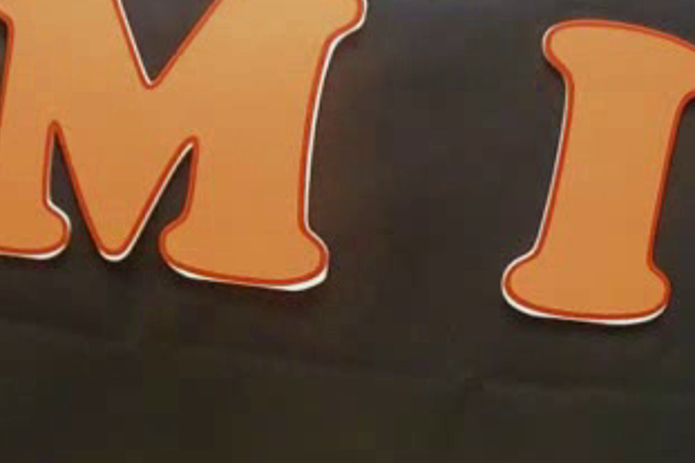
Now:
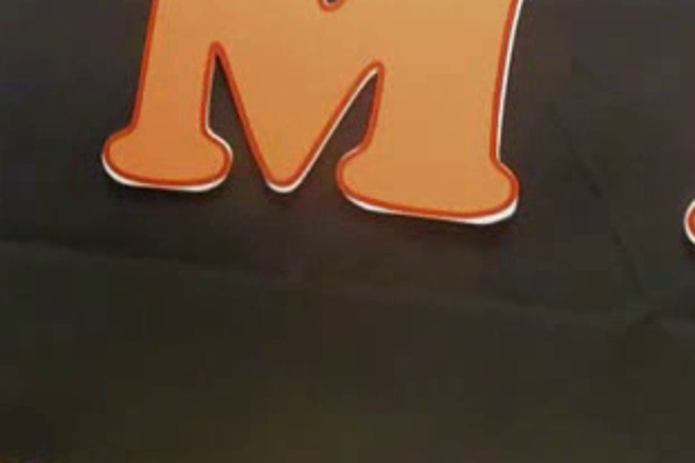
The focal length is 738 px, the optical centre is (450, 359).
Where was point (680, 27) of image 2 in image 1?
[493, 87]
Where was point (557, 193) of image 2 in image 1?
[371, 258]
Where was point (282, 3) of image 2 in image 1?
[111, 82]
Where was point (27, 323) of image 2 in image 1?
out of view
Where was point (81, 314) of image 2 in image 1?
out of view
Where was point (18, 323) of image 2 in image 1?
out of view
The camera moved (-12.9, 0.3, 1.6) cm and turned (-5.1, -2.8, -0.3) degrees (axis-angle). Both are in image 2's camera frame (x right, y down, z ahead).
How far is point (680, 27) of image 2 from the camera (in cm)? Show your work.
Same point in image 1: (493, 87)
Lens distortion: too large to triangulate
Depth ≈ 54.7 cm
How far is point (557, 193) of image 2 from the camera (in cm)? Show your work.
Same point in image 1: (371, 258)
Lens distortion: too large to triangulate
Depth ≈ 60.4 cm
